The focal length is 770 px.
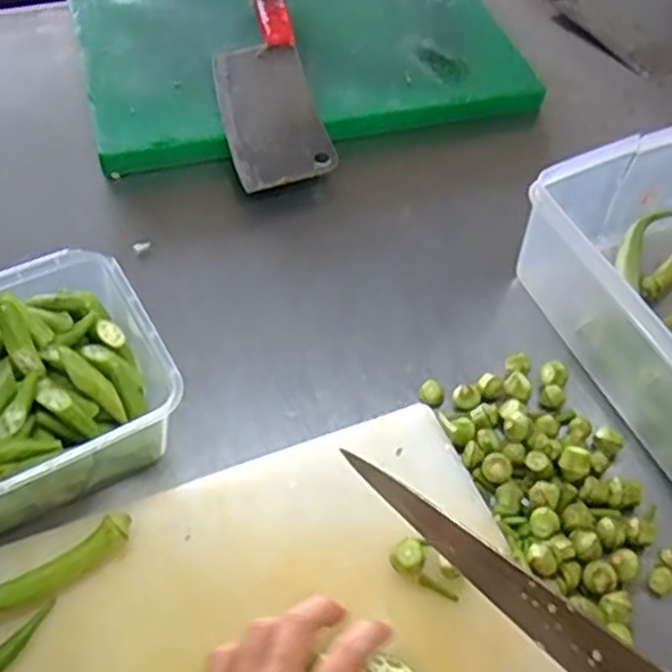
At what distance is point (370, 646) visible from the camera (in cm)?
39.9

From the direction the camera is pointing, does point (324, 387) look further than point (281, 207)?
No

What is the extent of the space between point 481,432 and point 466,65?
0.437 metres

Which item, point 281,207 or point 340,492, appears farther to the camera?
point 281,207

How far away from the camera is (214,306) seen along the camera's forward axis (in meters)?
0.619

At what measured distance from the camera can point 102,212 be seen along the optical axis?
0.684 m

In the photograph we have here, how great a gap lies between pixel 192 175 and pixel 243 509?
33.1cm

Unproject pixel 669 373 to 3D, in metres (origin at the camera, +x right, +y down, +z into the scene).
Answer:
(0.214, 0.024, 0.497)

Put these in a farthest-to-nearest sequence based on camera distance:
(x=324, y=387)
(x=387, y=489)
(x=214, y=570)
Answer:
(x=324, y=387)
(x=214, y=570)
(x=387, y=489)

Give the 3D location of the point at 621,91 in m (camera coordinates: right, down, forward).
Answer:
(0.312, -0.267, 0.843)

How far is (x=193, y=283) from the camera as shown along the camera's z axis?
24.85 inches

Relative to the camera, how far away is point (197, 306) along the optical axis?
61.8cm

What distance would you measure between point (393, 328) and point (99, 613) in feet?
0.979

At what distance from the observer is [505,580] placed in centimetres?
39.4

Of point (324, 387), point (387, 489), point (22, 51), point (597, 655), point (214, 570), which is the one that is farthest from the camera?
point (22, 51)

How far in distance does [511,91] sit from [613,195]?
0.617 ft

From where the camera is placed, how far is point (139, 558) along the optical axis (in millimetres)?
472

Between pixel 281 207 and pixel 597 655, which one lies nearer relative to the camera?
pixel 597 655

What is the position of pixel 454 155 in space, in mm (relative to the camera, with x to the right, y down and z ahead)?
(112, -171, 731)

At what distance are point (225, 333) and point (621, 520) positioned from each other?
12.35 inches

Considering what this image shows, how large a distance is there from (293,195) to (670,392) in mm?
357

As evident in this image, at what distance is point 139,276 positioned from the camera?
636mm

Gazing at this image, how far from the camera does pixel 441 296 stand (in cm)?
63.9
